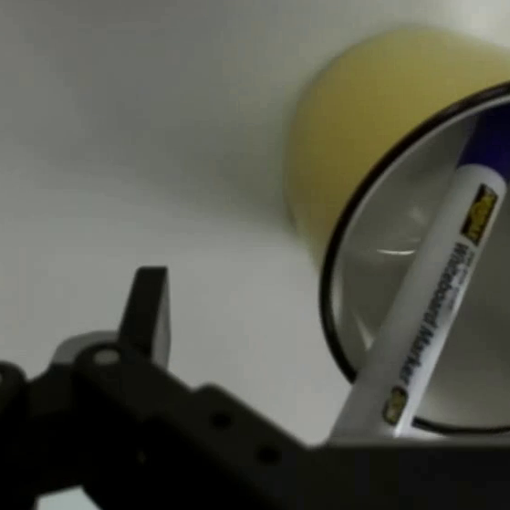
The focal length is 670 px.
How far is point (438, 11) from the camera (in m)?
0.214
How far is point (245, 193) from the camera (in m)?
0.236
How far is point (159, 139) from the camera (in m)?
0.224
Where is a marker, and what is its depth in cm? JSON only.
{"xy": [391, 382], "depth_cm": 14.1}
